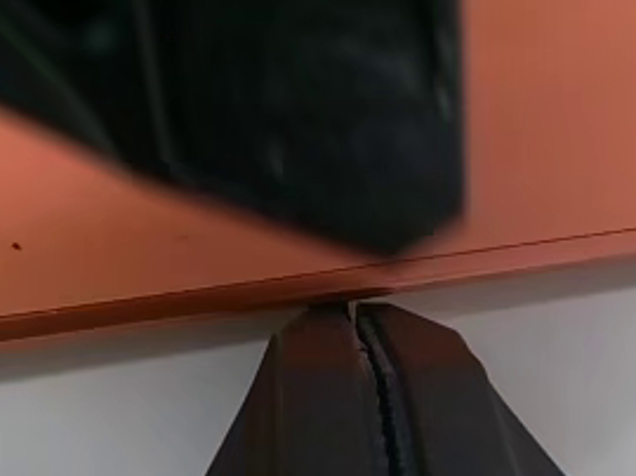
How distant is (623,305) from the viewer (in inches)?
4.54

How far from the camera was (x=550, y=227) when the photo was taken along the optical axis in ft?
0.31

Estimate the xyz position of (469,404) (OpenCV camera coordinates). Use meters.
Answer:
(0.012, 0.013, 0.073)

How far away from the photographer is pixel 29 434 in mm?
101

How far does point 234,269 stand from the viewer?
86 millimetres

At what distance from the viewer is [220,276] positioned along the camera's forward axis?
8.6 centimetres

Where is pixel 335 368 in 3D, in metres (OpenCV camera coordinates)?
(0.001, 0.011, 0.075)

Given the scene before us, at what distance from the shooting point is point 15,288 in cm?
8.6

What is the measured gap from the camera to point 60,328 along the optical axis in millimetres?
88

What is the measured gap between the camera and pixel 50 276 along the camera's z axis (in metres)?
0.09

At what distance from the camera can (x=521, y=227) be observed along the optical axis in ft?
0.30

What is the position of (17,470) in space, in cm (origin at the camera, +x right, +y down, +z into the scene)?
(-3.3, 2.6, 10.0)
